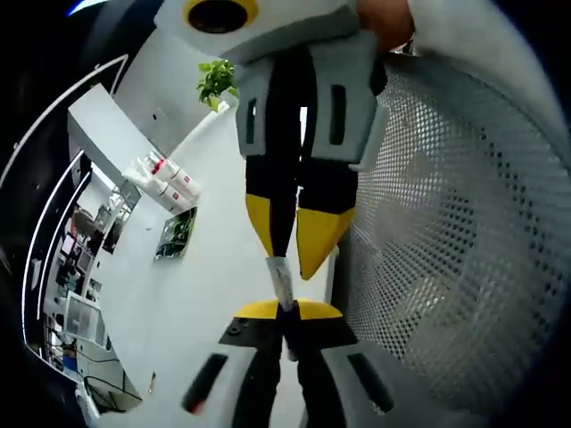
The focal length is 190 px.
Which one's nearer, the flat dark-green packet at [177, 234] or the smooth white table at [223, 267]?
The smooth white table is nearer the lens.
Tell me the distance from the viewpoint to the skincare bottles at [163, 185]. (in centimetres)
Maybe 33.2 centimetres.
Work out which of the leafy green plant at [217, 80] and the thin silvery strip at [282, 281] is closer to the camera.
Pretty sure it's the thin silvery strip.
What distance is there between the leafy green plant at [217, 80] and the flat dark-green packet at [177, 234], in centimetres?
The distance is about 93.1 centimetres.
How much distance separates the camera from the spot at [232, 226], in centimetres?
Roughly 28.4 centimetres from the viewpoint.
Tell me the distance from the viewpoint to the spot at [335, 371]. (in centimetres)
4.3 centimetres.
